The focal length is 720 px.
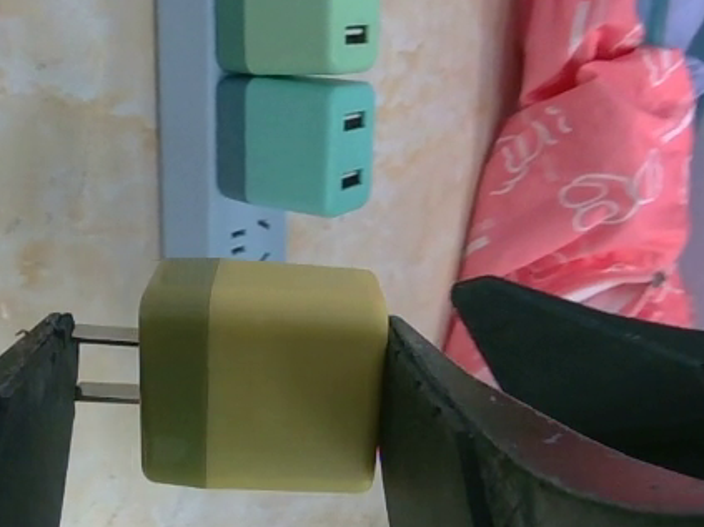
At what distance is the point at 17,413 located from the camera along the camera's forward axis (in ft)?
0.31

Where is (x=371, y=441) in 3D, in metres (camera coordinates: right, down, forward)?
(0.003, 0.032, 0.135)

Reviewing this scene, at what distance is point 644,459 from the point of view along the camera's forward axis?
236mm

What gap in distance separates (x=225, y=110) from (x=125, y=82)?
0.121 ft

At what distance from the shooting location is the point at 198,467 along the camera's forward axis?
0.13 meters

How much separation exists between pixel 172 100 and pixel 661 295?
413mm

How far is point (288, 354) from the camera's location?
4.98 inches

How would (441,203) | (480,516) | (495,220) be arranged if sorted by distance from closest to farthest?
(480,516), (441,203), (495,220)

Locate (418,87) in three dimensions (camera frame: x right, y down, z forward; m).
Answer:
(0.035, -0.097, 0.402)

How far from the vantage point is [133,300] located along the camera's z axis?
10.08 inches

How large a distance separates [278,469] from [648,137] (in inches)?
15.19

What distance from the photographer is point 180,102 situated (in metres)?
0.23

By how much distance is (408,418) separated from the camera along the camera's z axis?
120 millimetres

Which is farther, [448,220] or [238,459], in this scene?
[448,220]

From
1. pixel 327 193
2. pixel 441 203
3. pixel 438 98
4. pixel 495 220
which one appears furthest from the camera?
pixel 495 220

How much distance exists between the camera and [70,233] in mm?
225

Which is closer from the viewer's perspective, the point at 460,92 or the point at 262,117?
the point at 262,117

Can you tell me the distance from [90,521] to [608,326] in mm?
192

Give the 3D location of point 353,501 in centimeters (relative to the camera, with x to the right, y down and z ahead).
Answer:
(-0.1, 14.3, 44.5)

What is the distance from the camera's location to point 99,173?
0.23 m

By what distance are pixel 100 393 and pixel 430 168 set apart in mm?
310

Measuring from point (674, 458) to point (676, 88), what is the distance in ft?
0.97

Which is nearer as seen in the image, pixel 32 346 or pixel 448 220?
pixel 32 346
